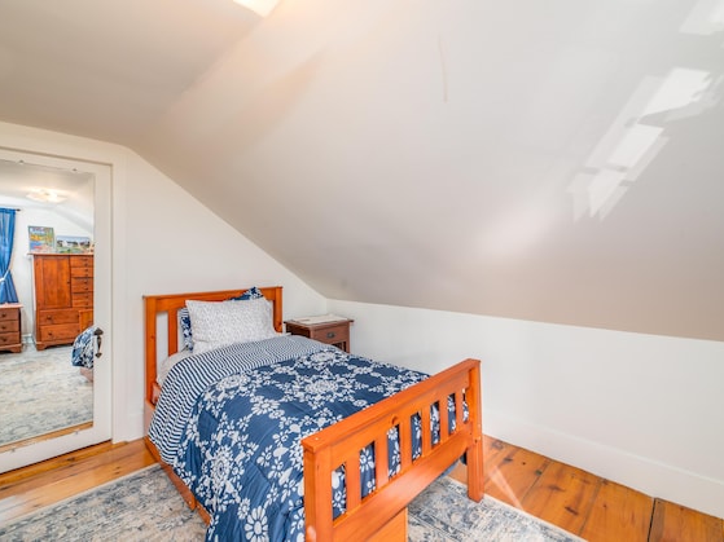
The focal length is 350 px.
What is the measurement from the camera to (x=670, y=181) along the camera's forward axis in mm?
1180

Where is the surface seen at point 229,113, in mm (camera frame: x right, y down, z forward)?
(-653, -782, 1754)

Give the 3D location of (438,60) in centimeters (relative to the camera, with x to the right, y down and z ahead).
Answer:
(25, -68, 113)

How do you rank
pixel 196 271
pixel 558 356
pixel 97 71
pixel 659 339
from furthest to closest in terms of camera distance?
pixel 196 271
pixel 558 356
pixel 659 339
pixel 97 71

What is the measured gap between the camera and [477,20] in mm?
993

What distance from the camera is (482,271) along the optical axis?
7.05 ft

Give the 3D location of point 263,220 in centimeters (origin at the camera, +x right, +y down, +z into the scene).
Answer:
(-77, -39, 276)

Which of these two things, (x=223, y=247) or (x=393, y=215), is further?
(x=223, y=247)

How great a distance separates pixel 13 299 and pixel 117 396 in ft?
2.96

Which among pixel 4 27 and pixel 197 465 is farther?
pixel 197 465

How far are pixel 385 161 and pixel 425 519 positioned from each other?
5.91ft

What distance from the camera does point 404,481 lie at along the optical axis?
1.48 m

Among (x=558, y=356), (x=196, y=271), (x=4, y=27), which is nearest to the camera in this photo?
(x=4, y=27)

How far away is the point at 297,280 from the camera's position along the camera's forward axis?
3659 mm

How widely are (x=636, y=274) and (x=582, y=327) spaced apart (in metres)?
0.66

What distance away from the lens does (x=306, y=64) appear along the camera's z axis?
1323mm

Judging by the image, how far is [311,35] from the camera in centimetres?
120

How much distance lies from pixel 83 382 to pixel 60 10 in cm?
228

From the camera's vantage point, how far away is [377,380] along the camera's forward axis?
6.56 feet

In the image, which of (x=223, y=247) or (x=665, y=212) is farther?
(x=223, y=247)

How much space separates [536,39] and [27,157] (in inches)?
114

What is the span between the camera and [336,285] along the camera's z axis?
3413mm

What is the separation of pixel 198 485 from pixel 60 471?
128 centimetres
